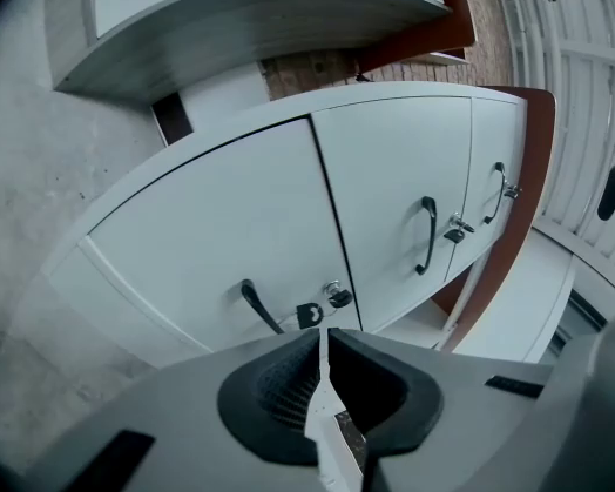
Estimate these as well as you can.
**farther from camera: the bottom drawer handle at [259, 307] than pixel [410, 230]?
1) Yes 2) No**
2) No

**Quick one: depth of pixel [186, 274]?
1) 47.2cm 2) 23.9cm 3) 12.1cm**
3) 12.1cm

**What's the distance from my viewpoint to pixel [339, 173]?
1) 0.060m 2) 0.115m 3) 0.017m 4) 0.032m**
2) 0.115m

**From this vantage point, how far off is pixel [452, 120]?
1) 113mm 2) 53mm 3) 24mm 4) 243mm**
1) 113mm

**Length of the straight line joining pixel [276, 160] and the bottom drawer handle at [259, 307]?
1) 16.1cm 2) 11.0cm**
2) 11.0cm

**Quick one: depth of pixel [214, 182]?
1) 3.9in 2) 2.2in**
1) 3.9in

